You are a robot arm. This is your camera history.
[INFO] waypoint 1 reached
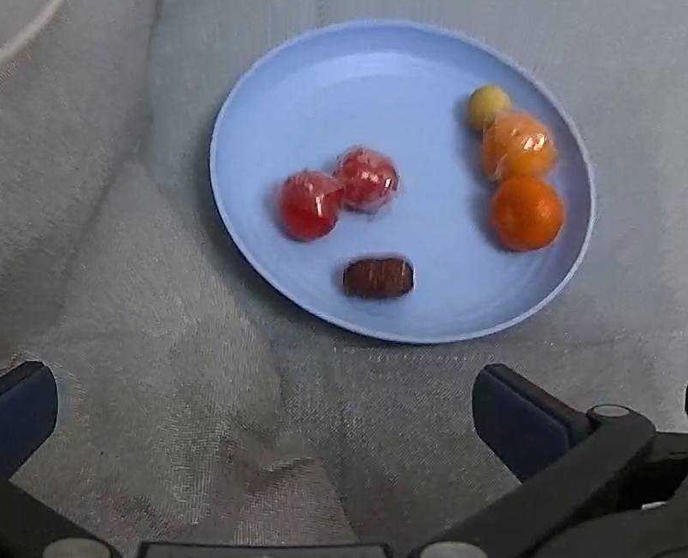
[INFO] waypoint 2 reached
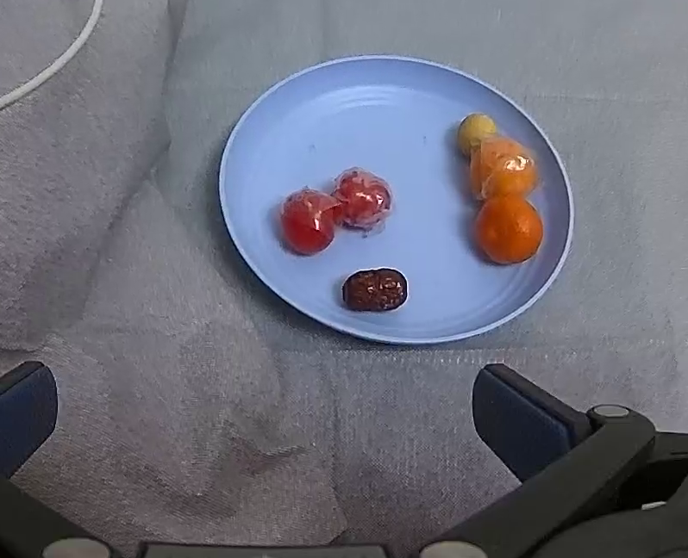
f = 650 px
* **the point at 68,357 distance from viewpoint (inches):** 9.0
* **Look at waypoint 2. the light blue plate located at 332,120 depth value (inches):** 15.4
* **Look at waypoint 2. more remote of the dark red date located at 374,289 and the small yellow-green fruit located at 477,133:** small yellow-green fruit
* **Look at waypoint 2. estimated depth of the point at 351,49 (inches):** 17.3
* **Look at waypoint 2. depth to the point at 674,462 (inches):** 3.5
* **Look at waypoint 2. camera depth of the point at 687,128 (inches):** 16.6
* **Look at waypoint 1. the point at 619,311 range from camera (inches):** 12.4
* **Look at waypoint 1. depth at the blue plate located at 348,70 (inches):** 14.1
